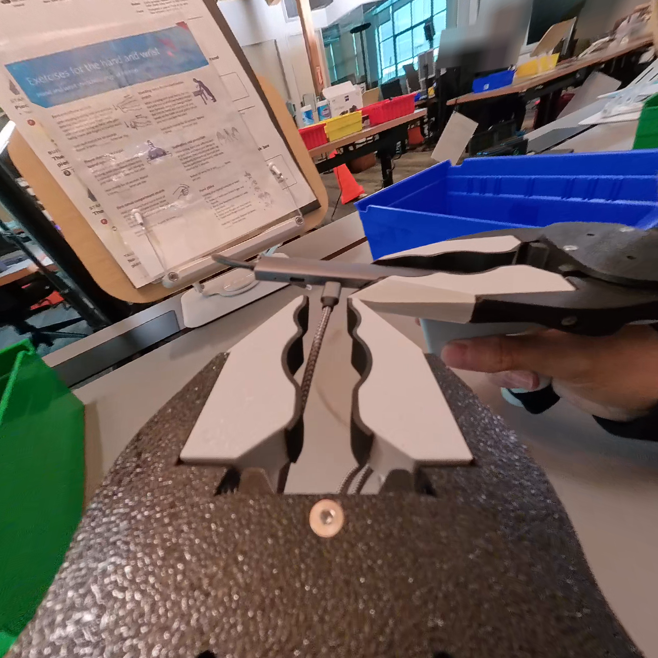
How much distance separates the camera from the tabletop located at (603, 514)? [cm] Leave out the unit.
16.2
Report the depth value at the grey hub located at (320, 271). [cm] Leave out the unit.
15.7
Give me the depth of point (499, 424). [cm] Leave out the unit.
7.2
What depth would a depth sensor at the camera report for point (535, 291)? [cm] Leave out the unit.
12.2
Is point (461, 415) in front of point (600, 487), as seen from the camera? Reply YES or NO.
YES.
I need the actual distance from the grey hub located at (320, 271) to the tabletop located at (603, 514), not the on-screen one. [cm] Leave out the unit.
21.9
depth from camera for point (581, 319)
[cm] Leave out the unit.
11.4
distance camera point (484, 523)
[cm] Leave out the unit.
5.2
